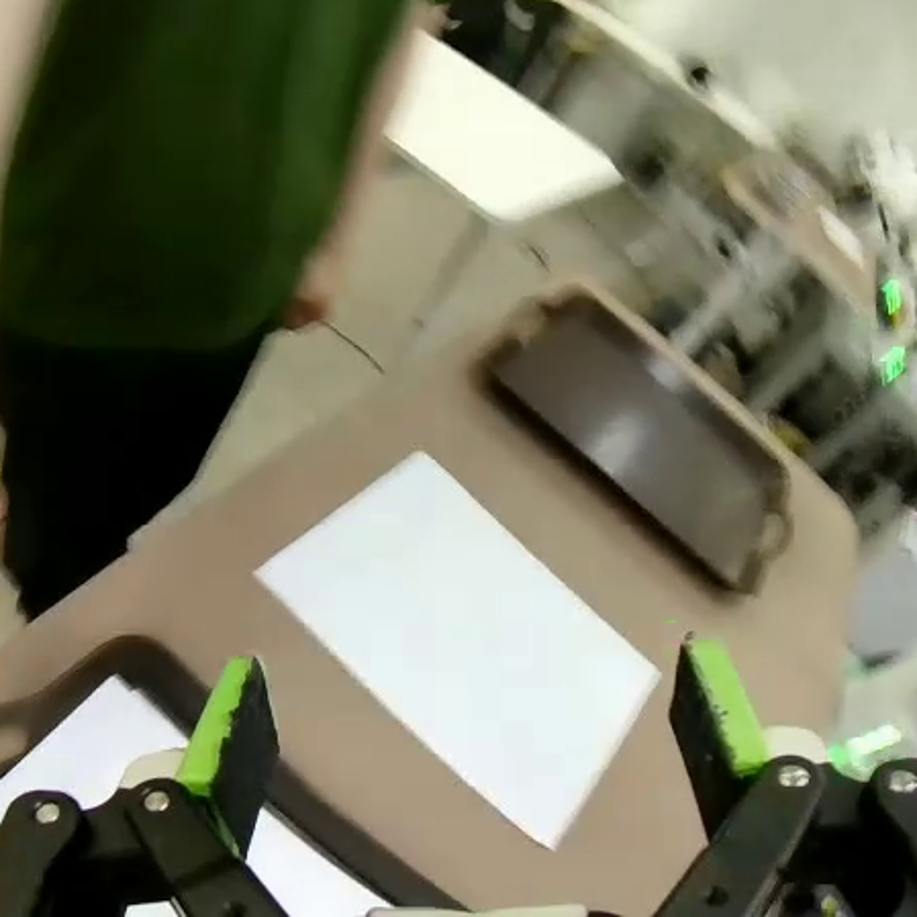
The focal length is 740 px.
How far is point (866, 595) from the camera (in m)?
2.012
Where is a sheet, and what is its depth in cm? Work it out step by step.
Pixel: (409, 581)
Edges: (334, 513), (605, 767)
Apparent size = sqrt((605 - 334)**2 + (767 - 513)**2) = 371 px
Physical size ~ 29.8 cm
Depth = focal length * physical size / apparent size = 740 * 29.8 / 371 = 59.4 cm
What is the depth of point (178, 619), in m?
0.464
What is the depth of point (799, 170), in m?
2.439
